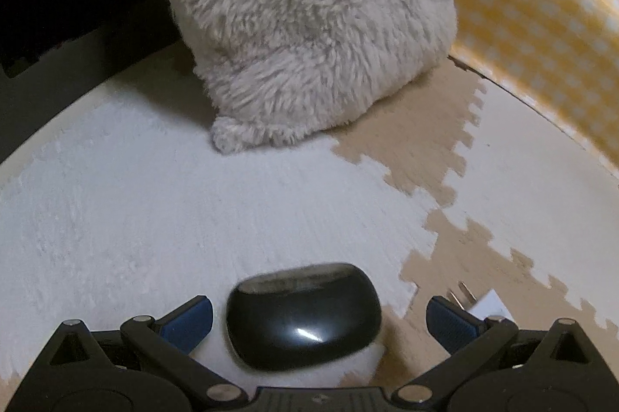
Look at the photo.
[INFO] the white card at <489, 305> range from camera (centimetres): 17
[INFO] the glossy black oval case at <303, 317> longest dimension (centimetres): 8
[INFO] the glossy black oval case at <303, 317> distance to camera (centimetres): 15
